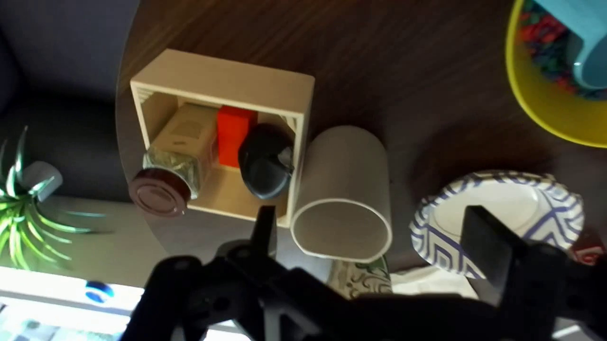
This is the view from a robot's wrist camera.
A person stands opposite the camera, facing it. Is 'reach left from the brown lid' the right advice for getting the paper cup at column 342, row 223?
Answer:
yes
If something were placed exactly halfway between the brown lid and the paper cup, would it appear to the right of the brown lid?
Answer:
yes
